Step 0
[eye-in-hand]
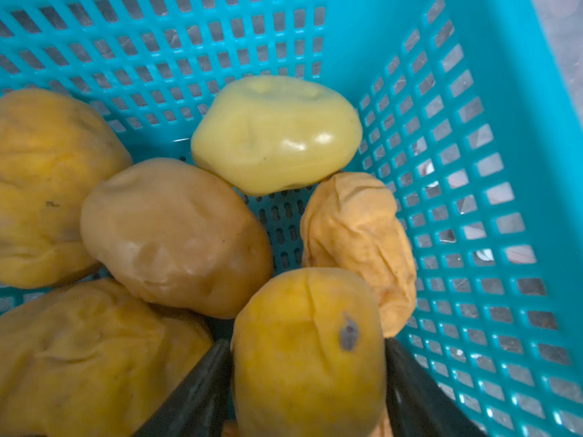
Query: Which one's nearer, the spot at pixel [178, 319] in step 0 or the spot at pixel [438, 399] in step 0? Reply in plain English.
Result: Depth-wise, of the spot at pixel [178, 319] in step 0 and the spot at pixel [438, 399] in step 0, the nearer is the spot at pixel [438, 399] in step 0.
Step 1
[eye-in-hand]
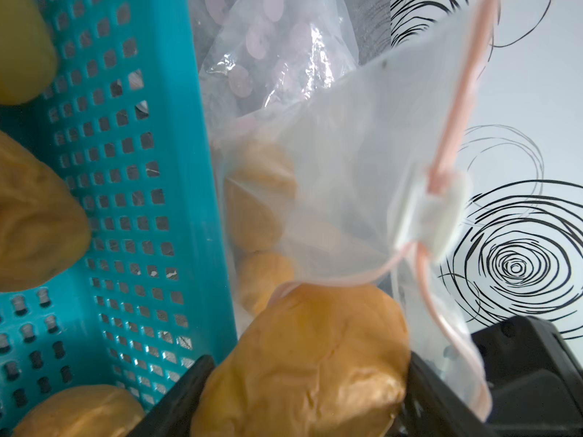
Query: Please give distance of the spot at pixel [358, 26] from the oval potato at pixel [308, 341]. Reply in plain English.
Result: distance from the spot at pixel [358, 26] to the oval potato at pixel [308, 341] is roughly 479 mm
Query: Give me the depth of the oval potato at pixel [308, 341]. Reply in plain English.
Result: In this image, the depth of the oval potato at pixel [308, 341] is roughly 74 mm.
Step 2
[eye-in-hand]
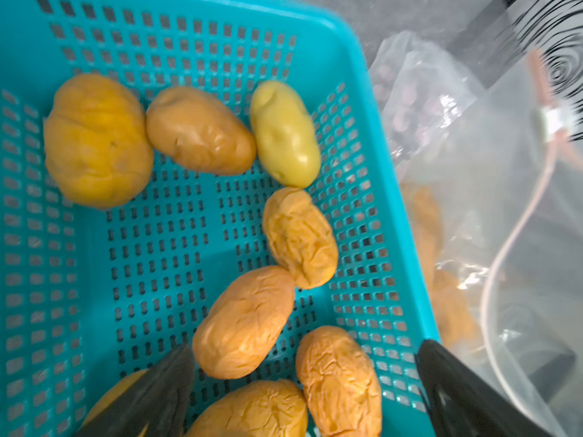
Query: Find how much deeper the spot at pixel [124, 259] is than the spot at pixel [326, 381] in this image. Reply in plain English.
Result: Seen from the camera, the spot at pixel [124, 259] lies further off than the spot at pixel [326, 381] by about 32 mm.
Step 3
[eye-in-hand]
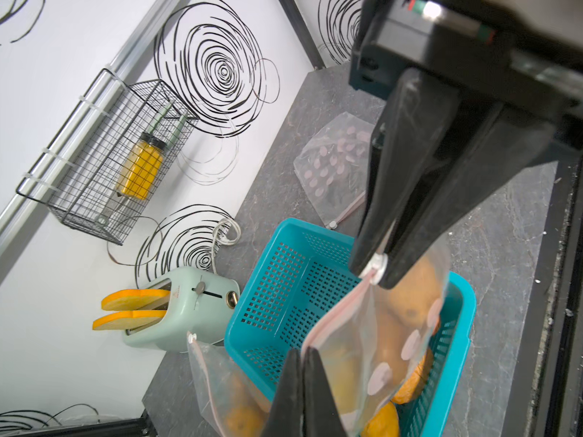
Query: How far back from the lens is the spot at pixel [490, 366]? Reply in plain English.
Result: Looking through the camera, the spot at pixel [490, 366] is about 317 mm away.
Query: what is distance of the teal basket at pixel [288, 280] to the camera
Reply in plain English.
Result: The camera sees the teal basket at pixel [288, 280] at a depth of 527 mm.
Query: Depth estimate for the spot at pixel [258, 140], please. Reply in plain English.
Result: The estimated depth of the spot at pixel [258, 140] from the camera is 814 mm.
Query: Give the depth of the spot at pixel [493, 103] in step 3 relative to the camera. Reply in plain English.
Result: The distance from the camera to the spot at pixel [493, 103] in step 3 is 81 mm.
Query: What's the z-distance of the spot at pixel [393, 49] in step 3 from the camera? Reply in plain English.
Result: The z-distance from the camera to the spot at pixel [393, 49] in step 3 is 84 mm.
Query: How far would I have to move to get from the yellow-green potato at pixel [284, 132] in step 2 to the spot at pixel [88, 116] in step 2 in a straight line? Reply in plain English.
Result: The distance from the yellow-green potato at pixel [284, 132] in step 2 to the spot at pixel [88, 116] in step 2 is 136 mm.
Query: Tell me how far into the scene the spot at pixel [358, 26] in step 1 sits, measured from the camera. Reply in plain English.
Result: The camera sees the spot at pixel [358, 26] in step 1 at a depth of 401 mm.
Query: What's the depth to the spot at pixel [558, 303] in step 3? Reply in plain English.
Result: The camera's distance to the spot at pixel [558, 303] in step 3 comes out to 306 mm.
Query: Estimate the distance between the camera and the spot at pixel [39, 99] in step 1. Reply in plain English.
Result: Relative to the camera, the spot at pixel [39, 99] in step 1 sits at a depth of 127 mm.
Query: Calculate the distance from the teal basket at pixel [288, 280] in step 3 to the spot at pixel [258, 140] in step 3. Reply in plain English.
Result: The direct distance between the teal basket at pixel [288, 280] in step 3 and the spot at pixel [258, 140] in step 3 works out to 474 mm.
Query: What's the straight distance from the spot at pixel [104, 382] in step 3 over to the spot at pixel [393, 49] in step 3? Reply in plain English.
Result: The segment joining the spot at pixel [104, 382] in step 3 and the spot at pixel [393, 49] in step 3 has a length of 859 mm.
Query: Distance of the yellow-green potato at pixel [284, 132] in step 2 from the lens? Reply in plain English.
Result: The estimated depth of the yellow-green potato at pixel [284, 132] in step 2 from the camera is 211 mm.
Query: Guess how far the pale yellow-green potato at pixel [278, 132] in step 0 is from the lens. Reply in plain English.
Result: The picture puts the pale yellow-green potato at pixel [278, 132] in step 0 at a depth of 116 mm.
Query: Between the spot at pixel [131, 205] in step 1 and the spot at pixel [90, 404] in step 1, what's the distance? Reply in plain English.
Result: Measured in 3D, the distance from the spot at pixel [131, 205] in step 1 to the spot at pixel [90, 404] in step 1 is 89 mm.
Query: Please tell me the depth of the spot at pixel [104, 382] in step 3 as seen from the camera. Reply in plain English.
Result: The camera sees the spot at pixel [104, 382] in step 3 at a depth of 630 mm.
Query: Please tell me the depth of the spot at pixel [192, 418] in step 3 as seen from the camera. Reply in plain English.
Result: The estimated depth of the spot at pixel [192, 418] in step 3 from the camera is 561 mm.
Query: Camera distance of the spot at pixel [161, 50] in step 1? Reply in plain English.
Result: Looking through the camera, the spot at pixel [161, 50] in step 1 is about 84 mm away.
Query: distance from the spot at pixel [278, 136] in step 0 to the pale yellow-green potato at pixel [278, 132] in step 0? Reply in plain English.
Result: The 3D distance between the spot at pixel [278, 136] in step 0 and the pale yellow-green potato at pixel [278, 132] in step 0 comes to 2 mm.
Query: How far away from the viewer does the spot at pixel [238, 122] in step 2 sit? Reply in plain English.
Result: In camera coordinates, the spot at pixel [238, 122] in step 2 has a depth of 218 mm.
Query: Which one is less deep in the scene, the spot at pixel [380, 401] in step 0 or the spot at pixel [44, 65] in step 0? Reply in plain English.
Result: Comparing how far the spot at pixel [380, 401] in step 0 and the spot at pixel [44, 65] in step 0 are from the camera, the nearer is the spot at pixel [380, 401] in step 0.
